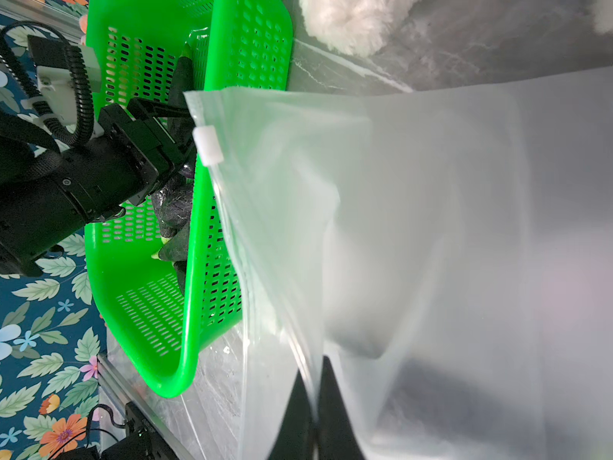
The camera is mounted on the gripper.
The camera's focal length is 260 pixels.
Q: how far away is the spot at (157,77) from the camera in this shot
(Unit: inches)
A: Roughly 13.3 inches from the viewpoint.
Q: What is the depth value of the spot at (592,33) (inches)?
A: The depth is 4.9 inches.
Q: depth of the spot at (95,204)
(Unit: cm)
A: Roughly 20.1 centimetres.
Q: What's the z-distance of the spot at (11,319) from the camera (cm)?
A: 57.2 centimetres from the camera.
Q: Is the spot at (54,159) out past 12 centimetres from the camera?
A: Yes
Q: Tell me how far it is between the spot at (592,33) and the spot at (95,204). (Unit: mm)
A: Roughly 324 millimetres in a straight line.
